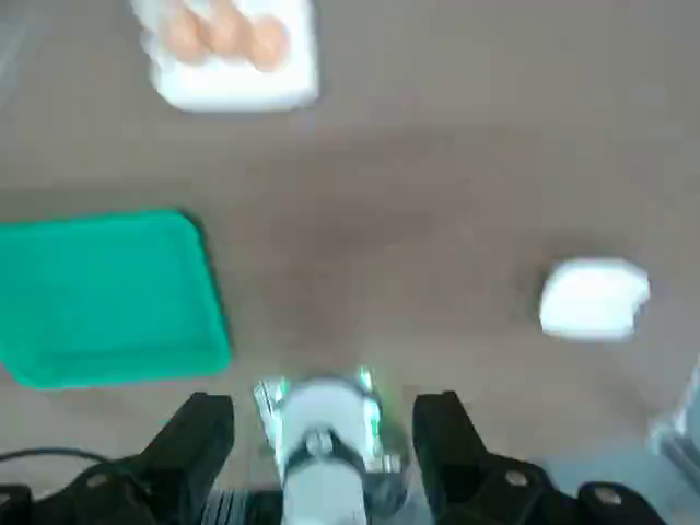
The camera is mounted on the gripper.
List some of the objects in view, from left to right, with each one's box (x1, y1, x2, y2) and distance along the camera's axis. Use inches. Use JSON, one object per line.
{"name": "green plastic tray", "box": [0, 210, 231, 388], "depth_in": 23.5}
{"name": "white object", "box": [132, 0, 319, 112], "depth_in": 18.2}
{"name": "brown egg", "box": [163, 5, 207, 63], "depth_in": 16.9}
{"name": "brown egg", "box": [208, 0, 250, 56], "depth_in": 17.0}
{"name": "brown egg", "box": [248, 16, 289, 71], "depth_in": 17.3}
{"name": "white object", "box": [539, 258, 650, 341], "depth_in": 24.2}

